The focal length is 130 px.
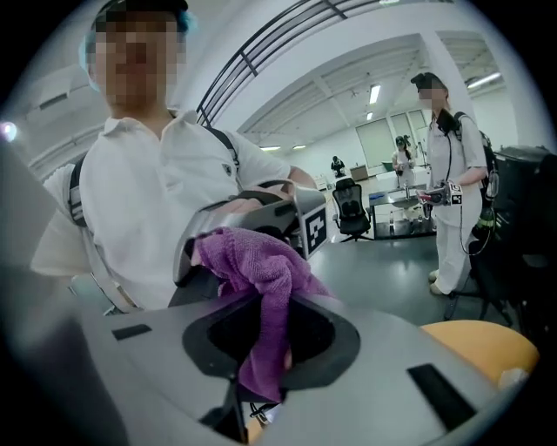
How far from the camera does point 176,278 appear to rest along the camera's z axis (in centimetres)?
9.8

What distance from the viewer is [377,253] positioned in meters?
1.338

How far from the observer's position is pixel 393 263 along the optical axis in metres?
1.102

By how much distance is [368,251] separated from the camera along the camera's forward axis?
145.1 cm

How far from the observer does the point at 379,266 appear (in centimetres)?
117.8

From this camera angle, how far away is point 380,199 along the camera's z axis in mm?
1446

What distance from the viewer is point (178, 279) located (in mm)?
98

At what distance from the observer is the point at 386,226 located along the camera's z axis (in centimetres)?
159.0
